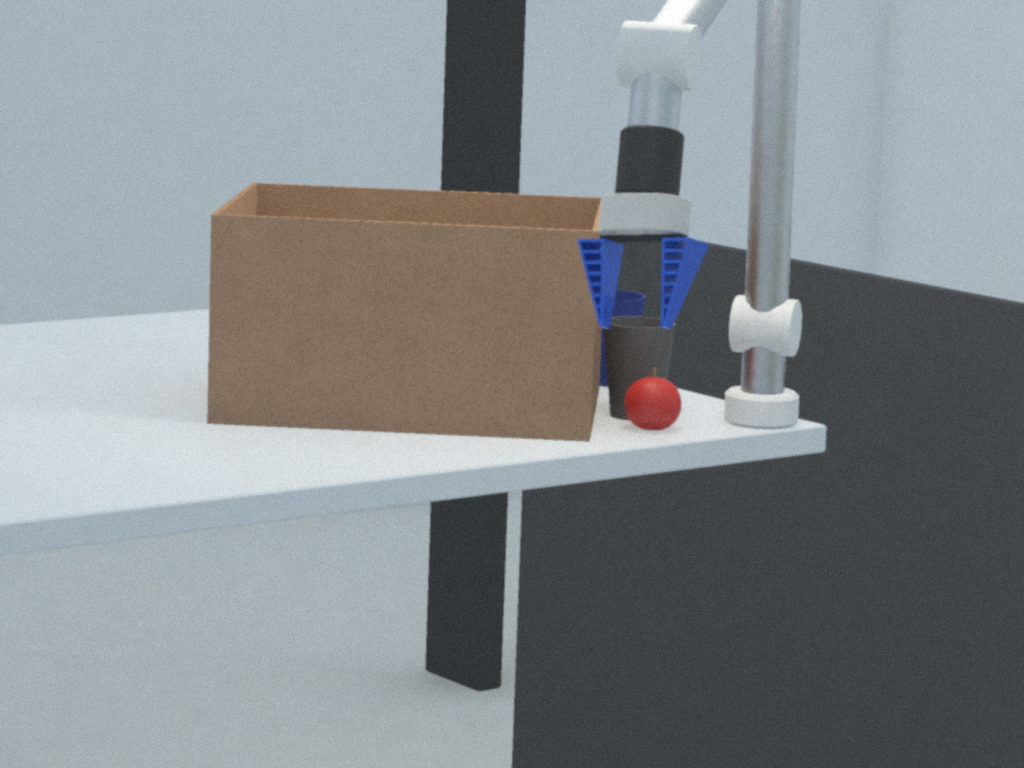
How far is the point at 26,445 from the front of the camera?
311.8 centimetres

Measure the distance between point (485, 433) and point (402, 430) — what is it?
0.087 metres

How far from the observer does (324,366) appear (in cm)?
324.4

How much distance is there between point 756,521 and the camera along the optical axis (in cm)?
401.3

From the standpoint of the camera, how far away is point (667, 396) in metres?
3.287

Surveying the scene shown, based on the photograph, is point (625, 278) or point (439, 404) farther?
point (625, 278)

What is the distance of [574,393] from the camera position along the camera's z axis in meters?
3.233

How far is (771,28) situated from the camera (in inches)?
128.69

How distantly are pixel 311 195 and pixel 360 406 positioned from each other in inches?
14.09

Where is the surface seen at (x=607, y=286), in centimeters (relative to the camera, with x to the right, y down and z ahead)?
(8.7, -8.9, 285.6)

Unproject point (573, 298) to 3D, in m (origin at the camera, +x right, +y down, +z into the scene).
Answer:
(0.063, -0.088, 3.216)

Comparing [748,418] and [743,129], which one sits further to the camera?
[743,129]

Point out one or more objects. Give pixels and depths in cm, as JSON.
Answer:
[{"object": "cup", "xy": [634, 356], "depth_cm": 334.4}]

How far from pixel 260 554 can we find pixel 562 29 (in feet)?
4.659

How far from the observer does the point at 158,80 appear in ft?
21.853

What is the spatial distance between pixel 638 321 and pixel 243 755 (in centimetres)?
201.0

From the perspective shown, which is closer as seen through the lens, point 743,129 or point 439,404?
point 439,404

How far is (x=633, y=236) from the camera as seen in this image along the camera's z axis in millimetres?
2846
